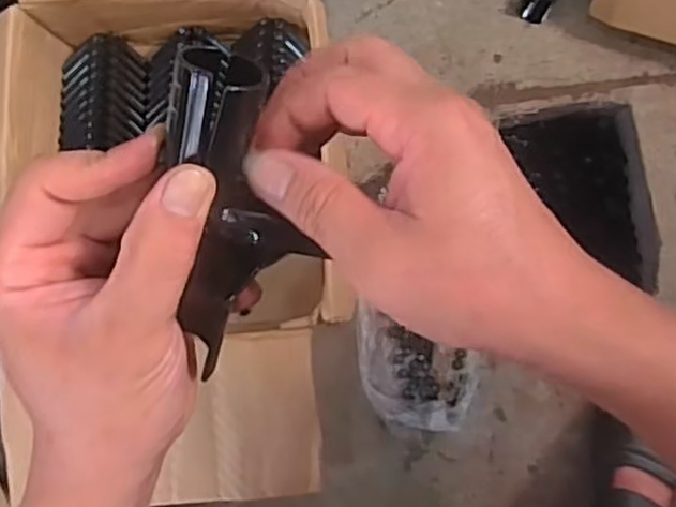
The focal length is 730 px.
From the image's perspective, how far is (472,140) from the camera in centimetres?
24.9

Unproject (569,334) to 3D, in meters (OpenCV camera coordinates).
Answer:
(0.080, 0.026, 0.255)

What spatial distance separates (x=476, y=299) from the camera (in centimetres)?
25.1

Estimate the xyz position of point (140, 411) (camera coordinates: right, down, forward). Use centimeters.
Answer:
(-7.0, 5.4, 28.4)

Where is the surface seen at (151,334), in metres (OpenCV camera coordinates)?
(-0.065, 0.026, 0.272)

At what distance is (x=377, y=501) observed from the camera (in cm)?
75.6

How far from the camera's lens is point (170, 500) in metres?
0.654

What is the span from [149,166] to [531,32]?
59.8 cm

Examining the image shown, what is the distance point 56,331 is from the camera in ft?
0.909

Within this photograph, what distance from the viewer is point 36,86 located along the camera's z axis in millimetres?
731

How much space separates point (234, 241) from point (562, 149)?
52.2 centimetres

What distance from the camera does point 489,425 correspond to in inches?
29.26

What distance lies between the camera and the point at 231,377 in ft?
2.070

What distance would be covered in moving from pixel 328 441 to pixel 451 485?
0.125m

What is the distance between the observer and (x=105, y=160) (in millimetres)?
275

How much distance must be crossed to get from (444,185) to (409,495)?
1.860 ft
